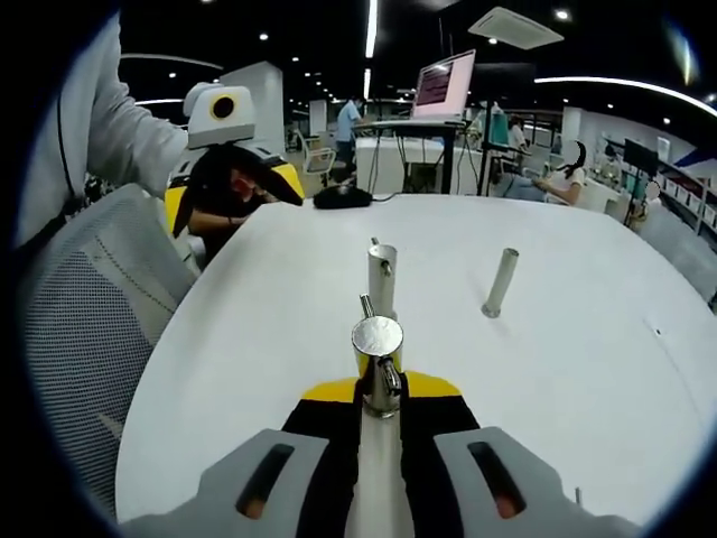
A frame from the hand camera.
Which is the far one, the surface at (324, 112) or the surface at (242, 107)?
surface at (324, 112)

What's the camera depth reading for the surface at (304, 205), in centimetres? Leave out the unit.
44.4

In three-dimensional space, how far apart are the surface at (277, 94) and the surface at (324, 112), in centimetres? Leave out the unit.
130.9

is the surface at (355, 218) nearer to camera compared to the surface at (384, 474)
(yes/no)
No

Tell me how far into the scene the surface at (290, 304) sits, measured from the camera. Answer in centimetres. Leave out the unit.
20.8

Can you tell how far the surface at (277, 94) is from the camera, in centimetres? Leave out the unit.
348.4

